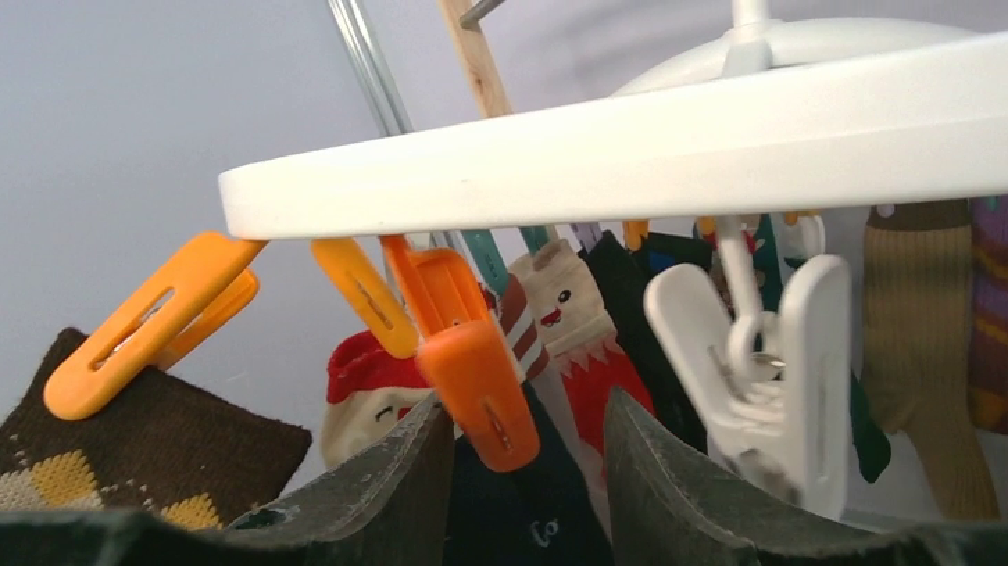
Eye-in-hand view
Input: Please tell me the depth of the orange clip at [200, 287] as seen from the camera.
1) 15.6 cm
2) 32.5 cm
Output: 1
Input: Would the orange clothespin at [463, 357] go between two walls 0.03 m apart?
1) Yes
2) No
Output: 1
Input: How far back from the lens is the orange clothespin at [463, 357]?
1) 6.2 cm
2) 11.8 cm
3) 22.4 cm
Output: 2
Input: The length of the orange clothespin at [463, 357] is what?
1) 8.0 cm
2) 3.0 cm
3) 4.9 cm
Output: 3
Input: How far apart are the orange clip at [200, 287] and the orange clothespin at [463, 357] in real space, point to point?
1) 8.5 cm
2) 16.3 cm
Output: 1
